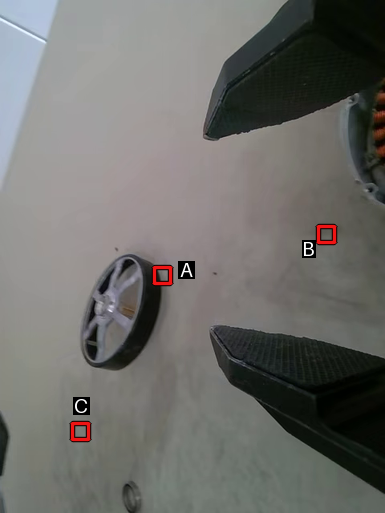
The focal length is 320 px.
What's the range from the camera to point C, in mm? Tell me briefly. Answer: The camera is 231 millimetres from point C.
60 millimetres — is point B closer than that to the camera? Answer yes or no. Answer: No.
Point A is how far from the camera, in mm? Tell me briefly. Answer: Around 205 millimetres.
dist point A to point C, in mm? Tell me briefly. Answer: The distance is about 135 millimetres.
